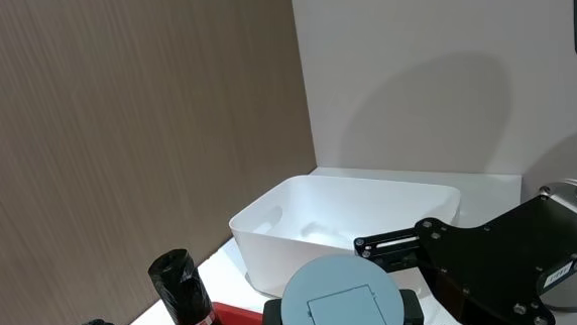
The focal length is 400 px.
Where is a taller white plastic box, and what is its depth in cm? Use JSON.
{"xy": [313, 216], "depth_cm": 72.1}
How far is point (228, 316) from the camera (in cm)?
46.1
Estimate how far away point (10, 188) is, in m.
0.432
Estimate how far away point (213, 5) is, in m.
0.696
